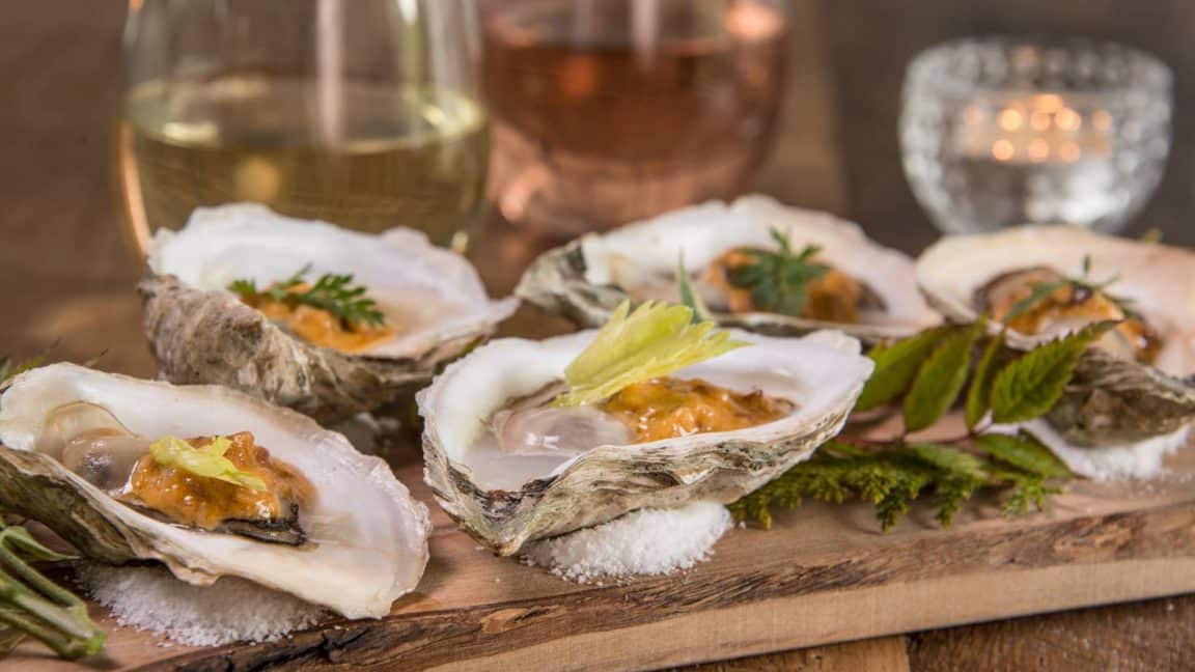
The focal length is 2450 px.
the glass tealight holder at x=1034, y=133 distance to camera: 29.9 in
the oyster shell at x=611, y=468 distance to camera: 18.6 in
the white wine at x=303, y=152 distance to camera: 24.9 in
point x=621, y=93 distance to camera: 29.0 in
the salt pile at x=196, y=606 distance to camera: 18.3 in
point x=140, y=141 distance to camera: 25.1 in
